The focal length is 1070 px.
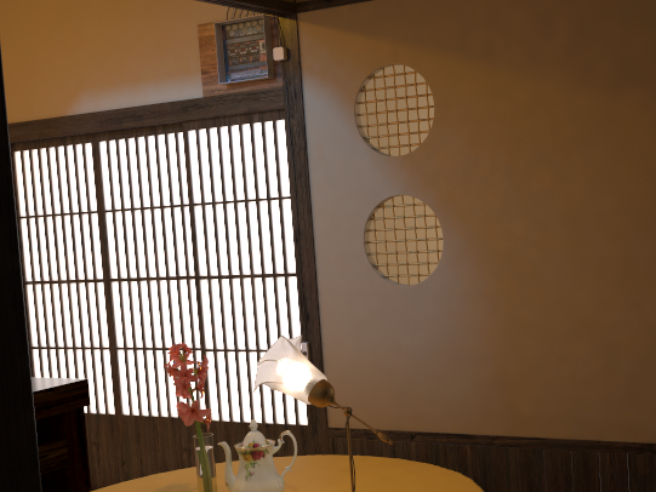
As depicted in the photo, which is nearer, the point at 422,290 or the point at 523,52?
the point at 523,52

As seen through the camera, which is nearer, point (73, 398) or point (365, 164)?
point (73, 398)

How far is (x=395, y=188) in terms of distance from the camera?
4.95 meters

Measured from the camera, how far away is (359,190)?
5061mm

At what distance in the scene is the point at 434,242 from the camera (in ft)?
21.1

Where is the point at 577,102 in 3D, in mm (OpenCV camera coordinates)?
(1045, -602, 4437)

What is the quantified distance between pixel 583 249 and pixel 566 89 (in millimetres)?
677

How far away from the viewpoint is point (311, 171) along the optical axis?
5.21m

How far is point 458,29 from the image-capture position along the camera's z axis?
15.5ft

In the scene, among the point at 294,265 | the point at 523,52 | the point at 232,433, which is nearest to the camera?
the point at 523,52

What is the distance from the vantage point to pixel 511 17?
15.0ft

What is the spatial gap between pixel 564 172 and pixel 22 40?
10.8 ft

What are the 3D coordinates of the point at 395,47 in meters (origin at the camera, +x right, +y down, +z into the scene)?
(0.31, -0.90, 4.90)

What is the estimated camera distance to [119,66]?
19.1 feet

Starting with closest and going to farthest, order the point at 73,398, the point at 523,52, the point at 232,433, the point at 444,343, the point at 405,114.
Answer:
the point at 73,398 → the point at 523,52 → the point at 444,343 → the point at 232,433 → the point at 405,114

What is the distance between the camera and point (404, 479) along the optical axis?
3.17 meters

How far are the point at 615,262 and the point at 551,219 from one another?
0.34 metres

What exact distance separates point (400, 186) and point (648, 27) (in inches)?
52.1

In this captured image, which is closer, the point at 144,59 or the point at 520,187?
the point at 520,187

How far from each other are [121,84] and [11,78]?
84 centimetres

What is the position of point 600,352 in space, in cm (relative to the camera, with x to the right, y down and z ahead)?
(115, 45, 446)

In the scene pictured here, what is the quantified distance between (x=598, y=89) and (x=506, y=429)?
1544 millimetres

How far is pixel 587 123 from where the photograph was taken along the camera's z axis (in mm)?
4418
